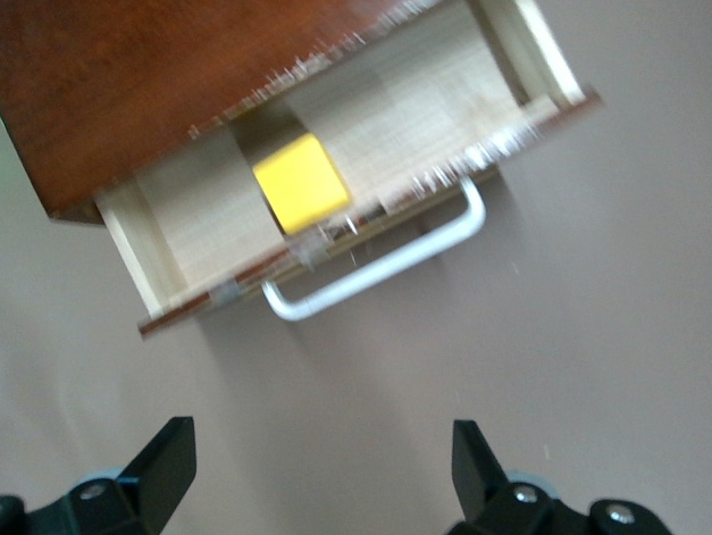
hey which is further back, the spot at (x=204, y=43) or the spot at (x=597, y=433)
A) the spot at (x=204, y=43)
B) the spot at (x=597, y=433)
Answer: B)
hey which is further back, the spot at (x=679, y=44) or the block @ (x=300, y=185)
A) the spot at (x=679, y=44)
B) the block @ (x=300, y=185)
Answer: A)
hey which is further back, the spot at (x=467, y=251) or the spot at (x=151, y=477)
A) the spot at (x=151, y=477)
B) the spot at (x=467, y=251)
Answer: B)
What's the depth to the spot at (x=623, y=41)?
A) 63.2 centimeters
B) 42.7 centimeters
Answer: B)
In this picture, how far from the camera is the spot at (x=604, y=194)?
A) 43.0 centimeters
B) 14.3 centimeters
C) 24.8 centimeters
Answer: A)
